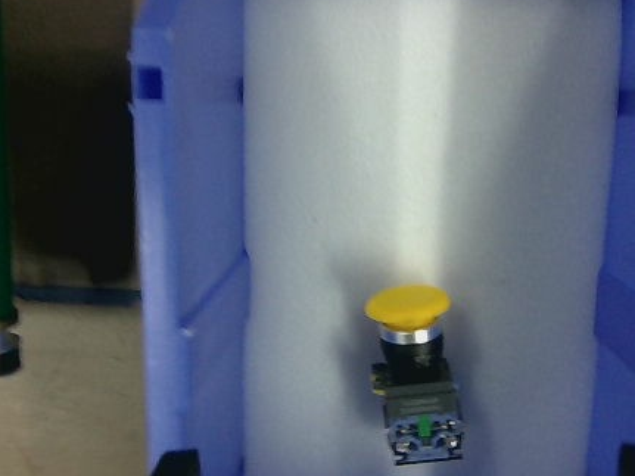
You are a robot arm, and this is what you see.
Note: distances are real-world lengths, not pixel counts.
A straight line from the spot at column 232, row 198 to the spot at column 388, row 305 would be 9.2 cm long.
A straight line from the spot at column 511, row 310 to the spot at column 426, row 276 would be 4.7 cm long.
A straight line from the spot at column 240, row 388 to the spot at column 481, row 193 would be 15.9 cm long.
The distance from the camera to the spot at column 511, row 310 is 34.5 cm.
